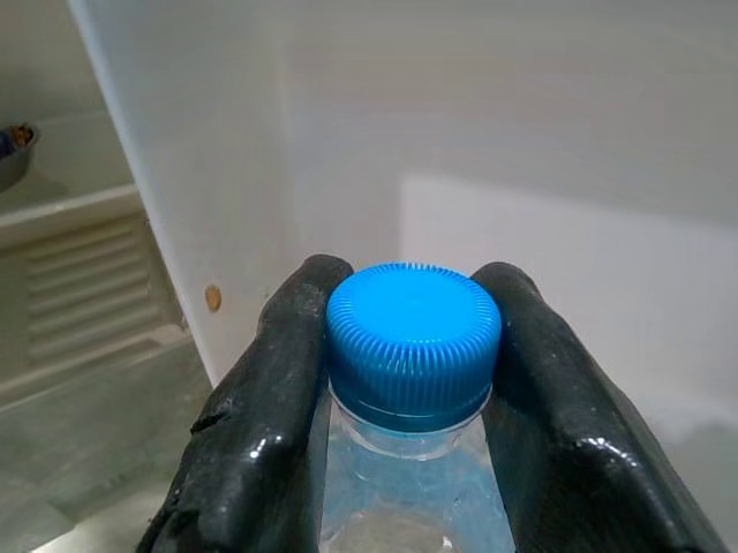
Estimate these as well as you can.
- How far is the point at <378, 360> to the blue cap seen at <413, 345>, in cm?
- Close to 0.6 cm.
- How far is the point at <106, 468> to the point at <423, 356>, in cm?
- Close to 63.3 cm.
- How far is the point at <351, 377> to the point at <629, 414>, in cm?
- Close to 3.9 cm.
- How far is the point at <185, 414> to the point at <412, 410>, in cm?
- Close to 57.3 cm.
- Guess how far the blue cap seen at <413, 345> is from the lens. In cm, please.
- The depth is 7.0 cm.
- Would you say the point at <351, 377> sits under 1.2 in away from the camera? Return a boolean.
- false
